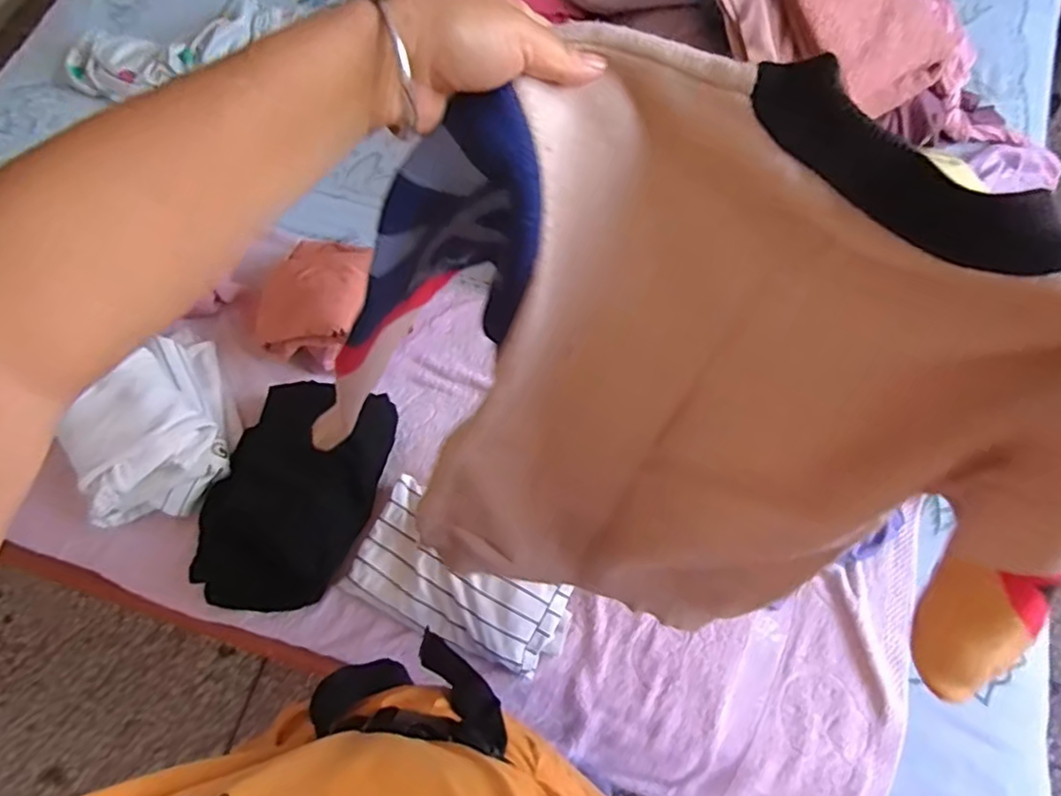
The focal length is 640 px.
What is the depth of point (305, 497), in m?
0.849
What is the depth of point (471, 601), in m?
0.782
